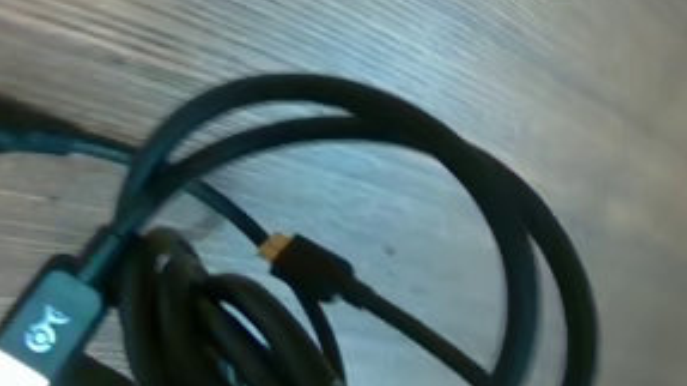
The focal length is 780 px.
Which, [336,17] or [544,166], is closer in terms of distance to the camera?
[336,17]

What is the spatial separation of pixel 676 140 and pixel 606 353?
0.454 ft

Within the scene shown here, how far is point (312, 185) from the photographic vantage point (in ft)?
0.909

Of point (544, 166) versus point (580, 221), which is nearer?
point (544, 166)

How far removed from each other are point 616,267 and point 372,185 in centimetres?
19.1

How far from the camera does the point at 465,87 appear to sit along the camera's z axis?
29.7cm

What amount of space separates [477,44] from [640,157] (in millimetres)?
141

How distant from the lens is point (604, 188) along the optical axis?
1.238ft

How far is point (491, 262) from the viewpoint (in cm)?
35.3

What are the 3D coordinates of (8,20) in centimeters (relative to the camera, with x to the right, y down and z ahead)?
(-8.4, -4.4, 20.2)

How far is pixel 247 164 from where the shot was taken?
0.259 metres

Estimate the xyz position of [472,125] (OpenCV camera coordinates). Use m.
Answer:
(0.052, -0.027, 0.309)

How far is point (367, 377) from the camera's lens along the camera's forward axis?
13.43 inches

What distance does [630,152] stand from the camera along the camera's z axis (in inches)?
14.79

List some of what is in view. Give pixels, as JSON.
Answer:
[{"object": "flat USB plug", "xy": [13, 384]}, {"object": "tiny gold-tipped plug", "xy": [286, 255]}]

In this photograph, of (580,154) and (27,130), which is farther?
(580,154)

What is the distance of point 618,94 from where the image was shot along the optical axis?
35.1 cm

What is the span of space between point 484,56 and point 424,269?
3.70 inches
